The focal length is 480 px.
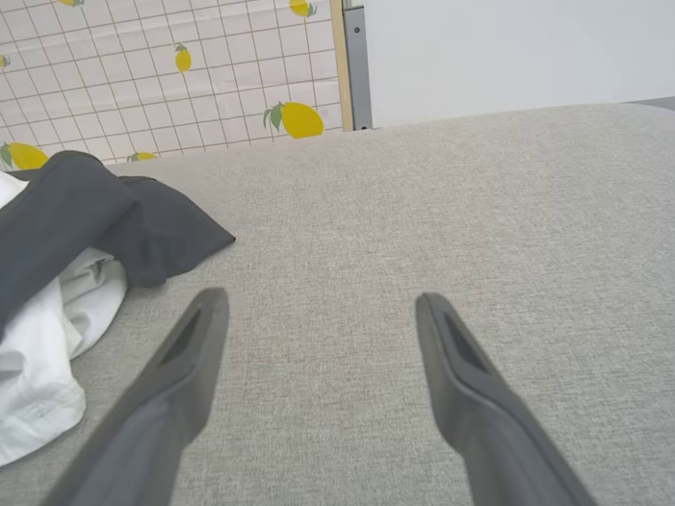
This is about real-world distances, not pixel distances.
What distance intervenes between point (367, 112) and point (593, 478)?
1.008 m

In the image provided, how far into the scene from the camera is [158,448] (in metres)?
0.067

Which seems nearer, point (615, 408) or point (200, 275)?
point (615, 408)

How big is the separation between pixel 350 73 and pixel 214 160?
68.4cm

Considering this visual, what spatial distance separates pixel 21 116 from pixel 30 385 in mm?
926

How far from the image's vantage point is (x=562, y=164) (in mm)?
368

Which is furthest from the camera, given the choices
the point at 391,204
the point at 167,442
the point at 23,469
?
the point at 391,204

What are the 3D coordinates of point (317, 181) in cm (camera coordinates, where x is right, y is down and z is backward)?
(-1.5, -5.7, -37.6)

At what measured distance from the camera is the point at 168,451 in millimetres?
70

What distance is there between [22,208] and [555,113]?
0.453 m

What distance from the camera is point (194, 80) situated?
897 millimetres

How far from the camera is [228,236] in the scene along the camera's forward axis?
1.021ft

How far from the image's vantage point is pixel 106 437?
2.53 inches

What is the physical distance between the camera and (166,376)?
7.7cm

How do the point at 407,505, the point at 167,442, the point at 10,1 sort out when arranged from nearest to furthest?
the point at 167,442 → the point at 407,505 → the point at 10,1

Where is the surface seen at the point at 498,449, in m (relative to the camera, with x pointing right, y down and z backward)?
(0.025, 0.030, -0.074)

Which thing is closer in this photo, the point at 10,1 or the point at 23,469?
the point at 23,469

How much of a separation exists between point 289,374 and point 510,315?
11.5cm

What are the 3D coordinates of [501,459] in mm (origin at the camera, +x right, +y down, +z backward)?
(25, 31, -73)

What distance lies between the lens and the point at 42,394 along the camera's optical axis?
0.666 ft

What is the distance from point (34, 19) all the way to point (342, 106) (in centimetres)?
58.5

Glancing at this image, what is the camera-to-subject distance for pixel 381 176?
1.231ft

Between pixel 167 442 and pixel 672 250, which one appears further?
pixel 672 250
